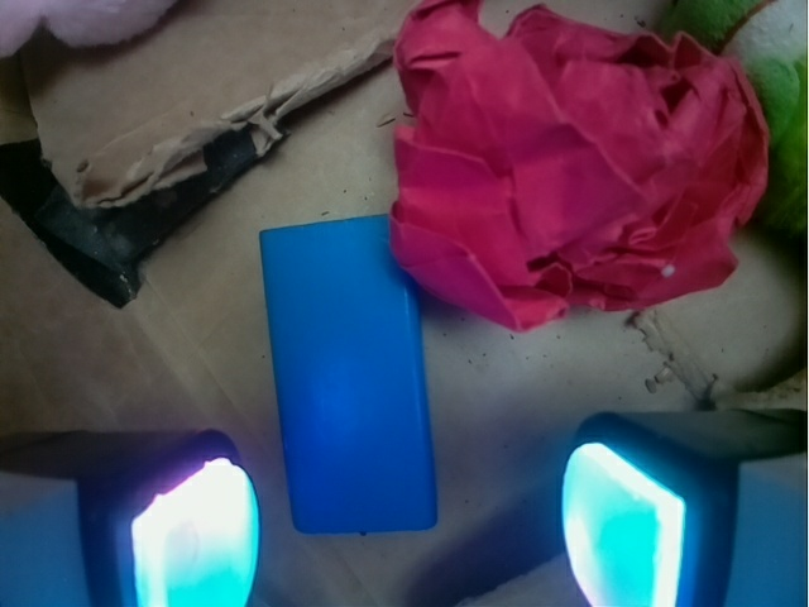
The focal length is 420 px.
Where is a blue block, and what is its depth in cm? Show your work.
Pixel: (341, 300)
Edge pixels: (333, 222), (365, 531)
Apparent size = sqrt((365 - 333)^2 + (531 - 222)^2) = 311 px
Real size ≈ 6.3 cm
Distance from the camera = focal length * real size / apparent size = 420 * 6.3 / 311 = 8.5 cm
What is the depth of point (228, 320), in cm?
10.2
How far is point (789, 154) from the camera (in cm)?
6.1
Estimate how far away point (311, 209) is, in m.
0.098
